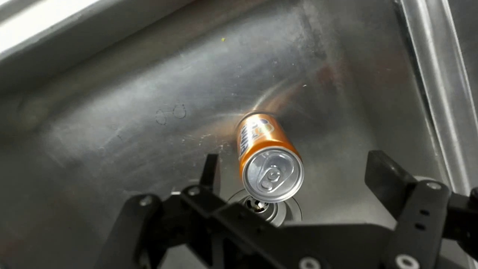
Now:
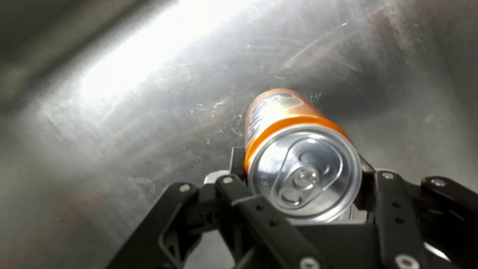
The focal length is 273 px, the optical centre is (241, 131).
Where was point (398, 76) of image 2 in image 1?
[341, 125]
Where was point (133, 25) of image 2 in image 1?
[141, 71]
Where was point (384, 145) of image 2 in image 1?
[329, 174]
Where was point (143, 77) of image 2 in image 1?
[145, 110]
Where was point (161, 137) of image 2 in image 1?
[155, 158]
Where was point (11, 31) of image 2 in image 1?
[42, 73]
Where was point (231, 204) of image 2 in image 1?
on the gripper
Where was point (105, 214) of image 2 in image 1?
[100, 220]
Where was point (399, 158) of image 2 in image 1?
[339, 184]
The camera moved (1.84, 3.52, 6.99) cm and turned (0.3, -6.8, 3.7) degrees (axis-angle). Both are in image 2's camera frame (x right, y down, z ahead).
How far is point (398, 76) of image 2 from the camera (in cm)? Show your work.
Same point in image 1: (341, 125)
Lens distortion: small
Without the rotation = (341, 125) rotated by (-0.3, 6.8, -3.7) degrees = (379, 118)
Parallax in y = 118 - 76 = 42 px
Pixels from centre = 118 - 131 = -13 px
Depth = (focal length * move down - pixels from centre * move ahead) / parallax = (273 * 3.52 - (-13) * 6.99) / 42 = (960.96 - (-90.87)) / 42 = 1051.83 / 42 = 25.0 cm
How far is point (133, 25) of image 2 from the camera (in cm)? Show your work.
Same point in image 1: (141, 71)
Lens distortion: small
Without the rotation = (141, 71) rotated by (-0.3, 6.8, -3.7) degrees = (173, 80)
Parallax in y = 80 - 25 = 55 px
Pixels from centre = 80 - 131 = -51 px
Depth = (focal length * move down - pixels from centre * move ahead) / parallax = (273 * 3.52 - (-51) * 6.99) / 55 = (960.96 - (-356.49)) / 55 = 1317.45 / 55 = 24.0 cm
